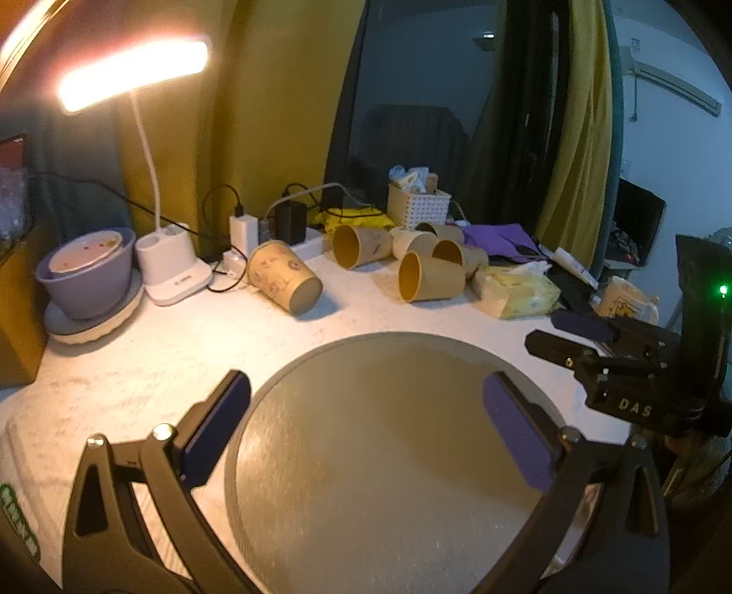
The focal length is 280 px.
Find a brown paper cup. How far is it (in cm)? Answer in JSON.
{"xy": [275, 269], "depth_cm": 32.1}
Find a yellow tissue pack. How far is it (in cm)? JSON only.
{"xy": [507, 295], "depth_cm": 35.4}
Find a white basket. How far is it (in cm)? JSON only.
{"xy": [407, 211], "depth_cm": 50.1}
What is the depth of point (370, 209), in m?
0.552
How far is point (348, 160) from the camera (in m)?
0.535
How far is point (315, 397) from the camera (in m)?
0.236
